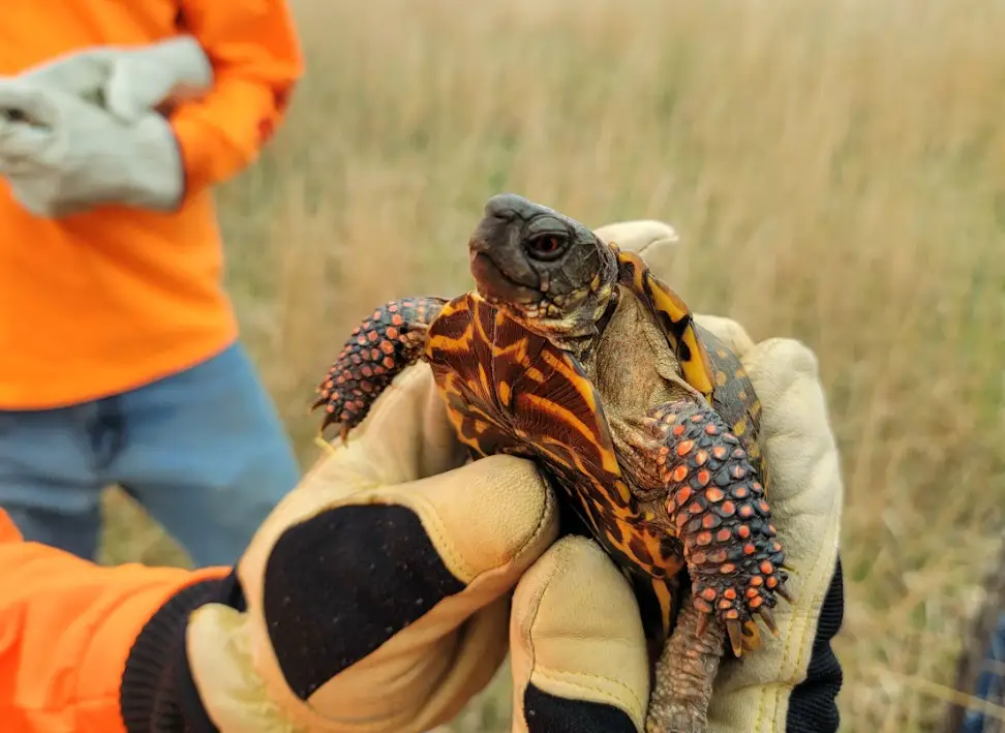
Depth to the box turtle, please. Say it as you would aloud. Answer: Nineteen centimetres.
